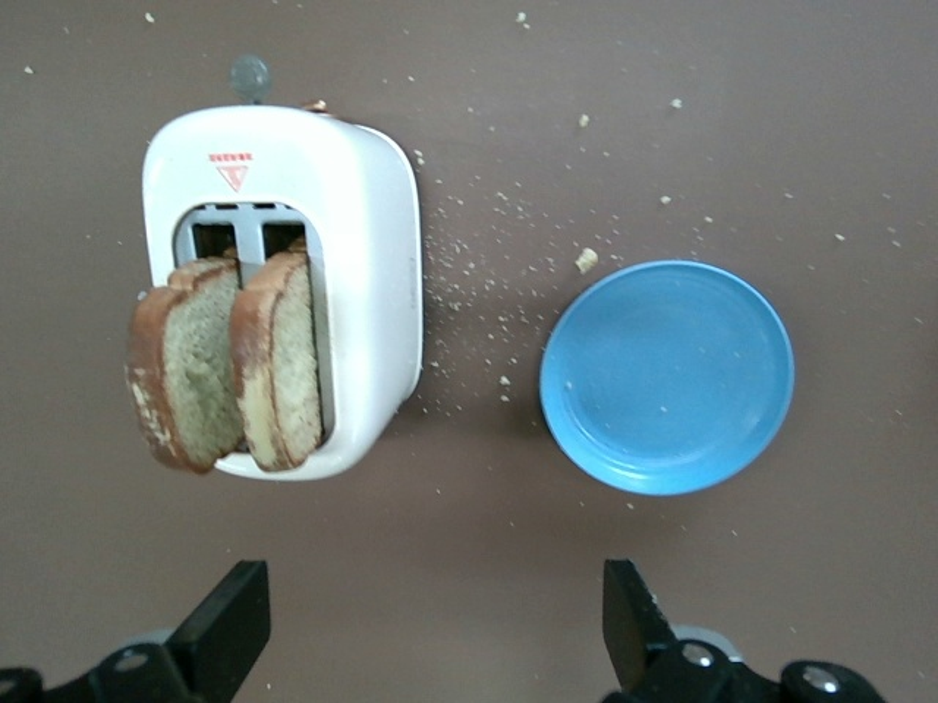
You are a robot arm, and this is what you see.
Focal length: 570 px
Side offset from my fingertips to the slice at (x=181, y=381)? A rough figure will do. Write numbers in words.
One hundred thirty-seven millimetres to the left
depth from camera for the blue plate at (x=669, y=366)
A rough figure will do. Write numbers in words.
Four hundred sixty-seven millimetres
how much to nudge the hand left or right for the blue plate
A rough figure will do. Write numbers in words.
One hundred seventy millimetres to the right
State the lateral offset of the red warning triangle label with respect to the gripper tips. A rough figure will do. Write numbers in words.
One hundred nineteen millimetres to the left
